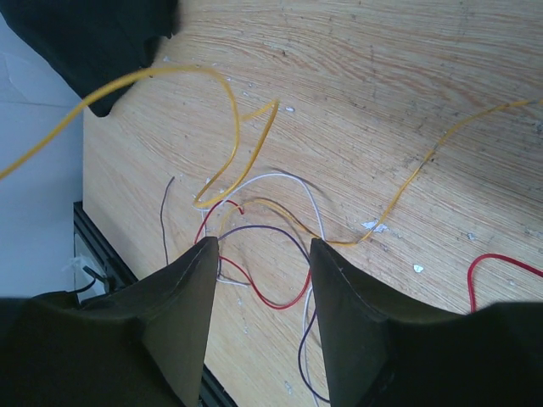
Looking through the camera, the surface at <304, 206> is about 249mm away.
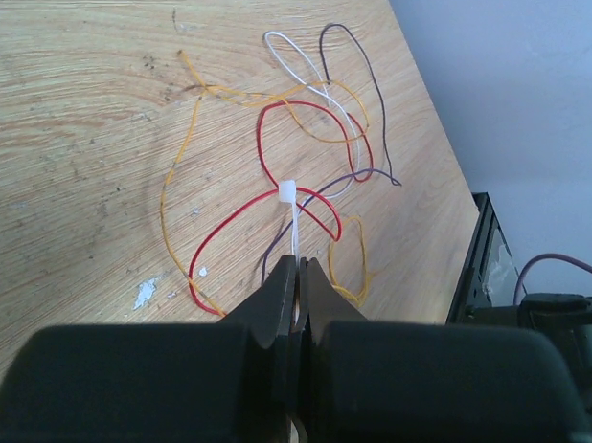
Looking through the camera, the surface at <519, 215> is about 671mm away.
